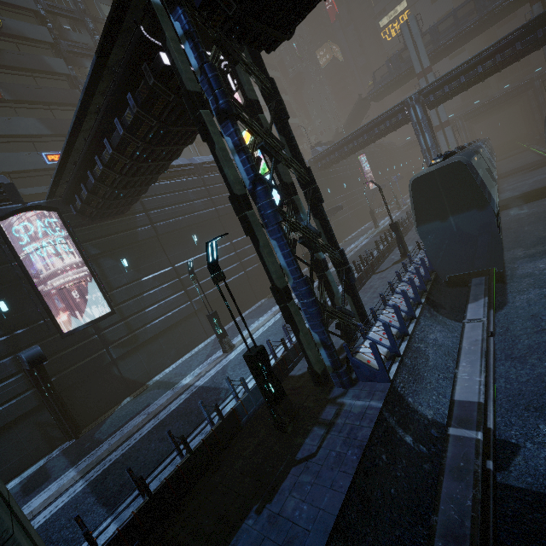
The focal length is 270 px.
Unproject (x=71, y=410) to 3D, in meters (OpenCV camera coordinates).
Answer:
(-10.39, 7.09, 14.05)

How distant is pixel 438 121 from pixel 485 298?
4879 cm

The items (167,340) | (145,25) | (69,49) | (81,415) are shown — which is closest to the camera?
(145,25)

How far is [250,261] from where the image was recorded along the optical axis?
24.9 metres

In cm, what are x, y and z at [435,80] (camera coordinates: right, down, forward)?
(1592, -1884, 2673)

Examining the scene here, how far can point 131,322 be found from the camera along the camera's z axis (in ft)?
55.1

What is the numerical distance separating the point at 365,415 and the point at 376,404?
426 millimetres

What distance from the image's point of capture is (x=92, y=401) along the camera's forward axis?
48.4 ft

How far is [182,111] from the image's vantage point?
30.8 feet

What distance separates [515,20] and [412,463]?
415 ft

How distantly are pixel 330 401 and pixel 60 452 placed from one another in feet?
43.6

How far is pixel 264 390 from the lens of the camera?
747 centimetres

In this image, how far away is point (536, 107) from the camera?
2630 inches

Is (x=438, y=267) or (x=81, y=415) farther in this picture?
(x=81, y=415)

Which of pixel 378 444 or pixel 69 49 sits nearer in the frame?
pixel 378 444

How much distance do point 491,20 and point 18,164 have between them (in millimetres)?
62670

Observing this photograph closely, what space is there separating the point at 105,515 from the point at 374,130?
1467 inches

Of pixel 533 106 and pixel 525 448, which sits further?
pixel 533 106

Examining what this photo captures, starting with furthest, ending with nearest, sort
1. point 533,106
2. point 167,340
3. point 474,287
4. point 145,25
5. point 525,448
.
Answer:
point 533,106 > point 167,340 > point 474,287 > point 145,25 > point 525,448

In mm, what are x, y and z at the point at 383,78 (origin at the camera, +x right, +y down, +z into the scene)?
(20007, -35147, 49438)

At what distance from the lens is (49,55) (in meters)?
26.1

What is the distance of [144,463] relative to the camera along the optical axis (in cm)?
909

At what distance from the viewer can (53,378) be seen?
13.7 m
